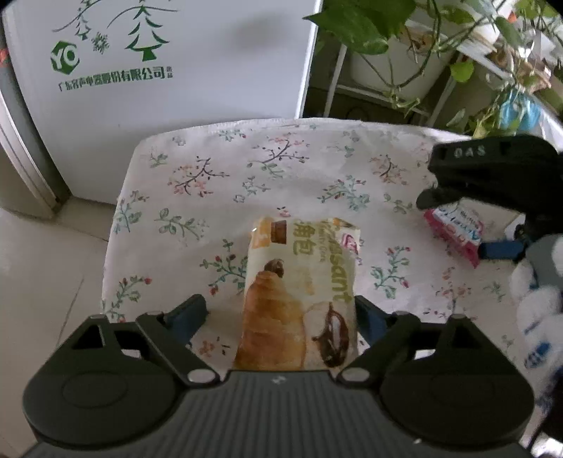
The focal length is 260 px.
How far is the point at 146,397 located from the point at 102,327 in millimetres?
42

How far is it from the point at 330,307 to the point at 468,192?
11.5cm

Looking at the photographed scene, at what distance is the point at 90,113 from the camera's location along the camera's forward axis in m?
0.292

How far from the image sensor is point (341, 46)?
0.384 m

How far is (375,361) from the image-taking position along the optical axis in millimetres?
65

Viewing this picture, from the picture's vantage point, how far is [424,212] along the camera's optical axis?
22.5 cm

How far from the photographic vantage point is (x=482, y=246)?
0.186 metres

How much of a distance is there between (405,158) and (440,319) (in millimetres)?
197

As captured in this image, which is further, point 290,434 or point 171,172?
point 171,172

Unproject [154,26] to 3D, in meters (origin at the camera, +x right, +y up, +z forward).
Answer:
(-0.134, 0.226, 0.190)

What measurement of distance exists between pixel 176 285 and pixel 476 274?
0.249 metres

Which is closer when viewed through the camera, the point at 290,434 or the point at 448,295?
the point at 290,434

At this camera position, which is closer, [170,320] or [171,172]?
[170,320]

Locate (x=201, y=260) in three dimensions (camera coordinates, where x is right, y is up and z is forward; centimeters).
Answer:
(-5.3, -1.6, 17.3)

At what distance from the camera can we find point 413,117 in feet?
1.709

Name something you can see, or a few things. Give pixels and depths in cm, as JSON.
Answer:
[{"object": "croissant packet", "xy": [299, 295], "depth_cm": 11.6}, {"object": "white fridge", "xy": [169, 70], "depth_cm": 23.9}, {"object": "floral tablecloth", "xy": [211, 183], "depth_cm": 21.8}]

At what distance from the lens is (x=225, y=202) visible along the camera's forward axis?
0.207 meters

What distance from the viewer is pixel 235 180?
22.3cm
